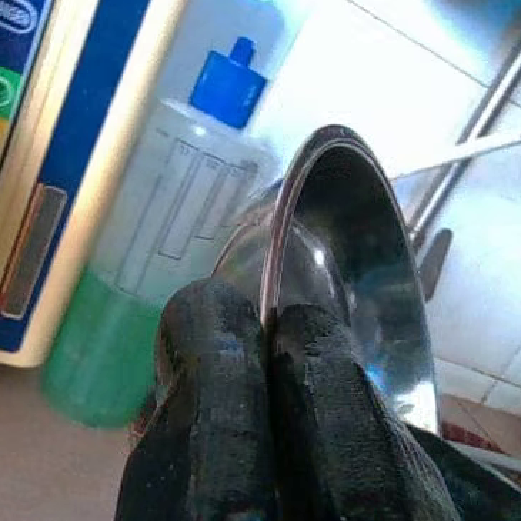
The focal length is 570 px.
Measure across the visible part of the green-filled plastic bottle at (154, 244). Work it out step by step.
Actual span ≈ 19.7 cm
Edges: (61, 410), (252, 71)
Span in pixels = √((252 - 61)² + (410 - 71)²) = 389 px
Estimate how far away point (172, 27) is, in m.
0.24
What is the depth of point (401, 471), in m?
0.06
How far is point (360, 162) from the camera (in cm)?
18.1
